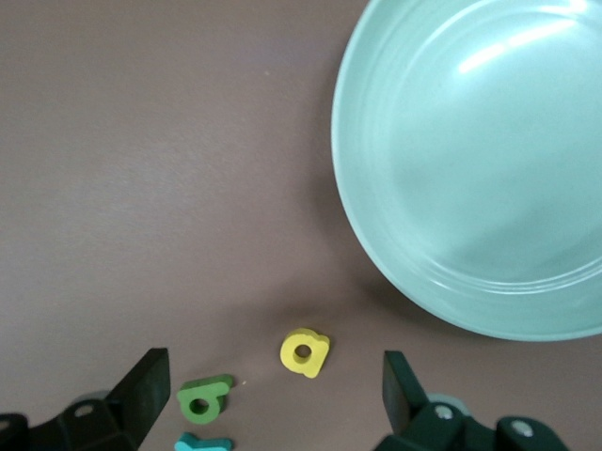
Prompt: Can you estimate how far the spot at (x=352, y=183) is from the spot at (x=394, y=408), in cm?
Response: 9.6

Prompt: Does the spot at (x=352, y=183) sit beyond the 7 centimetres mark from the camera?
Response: Yes.

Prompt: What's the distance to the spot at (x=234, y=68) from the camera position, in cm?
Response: 19.0

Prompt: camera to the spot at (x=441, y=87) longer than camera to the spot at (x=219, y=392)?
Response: No.

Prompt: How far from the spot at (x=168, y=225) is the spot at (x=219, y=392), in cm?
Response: 10.2

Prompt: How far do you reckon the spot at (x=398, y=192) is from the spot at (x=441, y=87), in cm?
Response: 5.6

